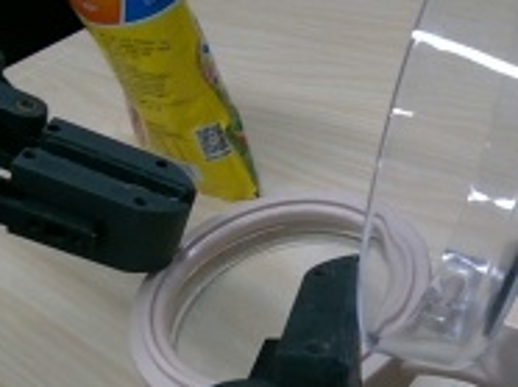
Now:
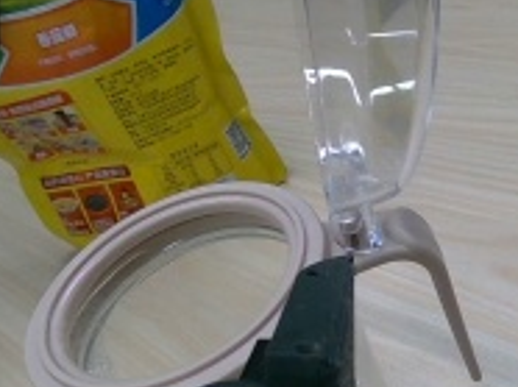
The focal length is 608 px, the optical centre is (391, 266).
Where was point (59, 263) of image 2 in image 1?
hidden
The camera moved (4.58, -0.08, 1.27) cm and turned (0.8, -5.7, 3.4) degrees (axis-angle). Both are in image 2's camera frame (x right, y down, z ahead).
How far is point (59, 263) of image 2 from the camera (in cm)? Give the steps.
In image 1: hidden, so can't triangulate
Depth: about 34.1 cm
